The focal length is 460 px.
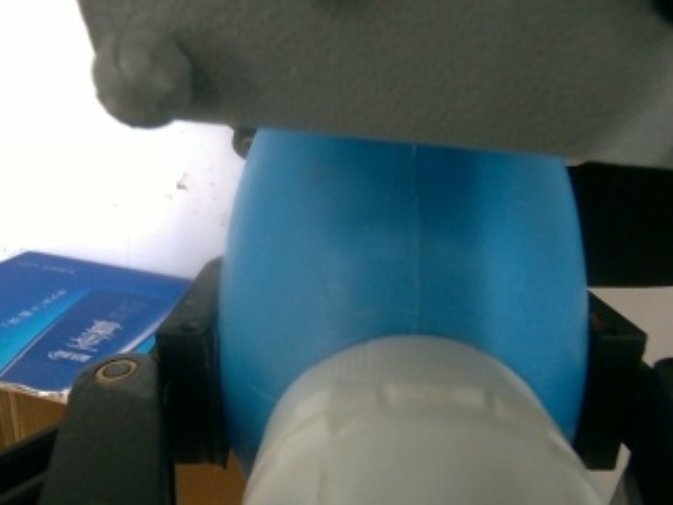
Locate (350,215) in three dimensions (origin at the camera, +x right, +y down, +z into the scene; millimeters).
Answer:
(2, -6, 69)

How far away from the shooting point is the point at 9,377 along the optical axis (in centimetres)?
22.6

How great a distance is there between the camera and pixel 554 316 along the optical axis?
0.235 feet

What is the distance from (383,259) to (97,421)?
0.044 metres

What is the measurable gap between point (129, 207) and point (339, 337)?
0.334 m

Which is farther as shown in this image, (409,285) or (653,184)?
(653,184)

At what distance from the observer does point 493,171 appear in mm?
70

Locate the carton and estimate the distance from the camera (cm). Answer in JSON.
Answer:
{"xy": [30, 325], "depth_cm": 27.2}

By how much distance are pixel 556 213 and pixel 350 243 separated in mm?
35

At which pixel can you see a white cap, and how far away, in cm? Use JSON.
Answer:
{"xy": [409, 442], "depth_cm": 4.7}

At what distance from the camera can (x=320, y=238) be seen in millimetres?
69

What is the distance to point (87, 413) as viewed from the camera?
6.0 centimetres

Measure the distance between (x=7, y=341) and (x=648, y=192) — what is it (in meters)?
0.550

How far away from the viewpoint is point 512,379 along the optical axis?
0.197 feet

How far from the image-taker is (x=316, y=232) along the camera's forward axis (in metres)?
0.070

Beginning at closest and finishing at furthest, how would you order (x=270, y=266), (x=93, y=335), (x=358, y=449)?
(x=358, y=449) < (x=270, y=266) < (x=93, y=335)

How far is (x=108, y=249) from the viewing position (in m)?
0.366

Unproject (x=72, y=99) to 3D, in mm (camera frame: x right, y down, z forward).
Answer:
(-196, -113, 331)

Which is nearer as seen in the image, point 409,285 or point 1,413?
point 409,285
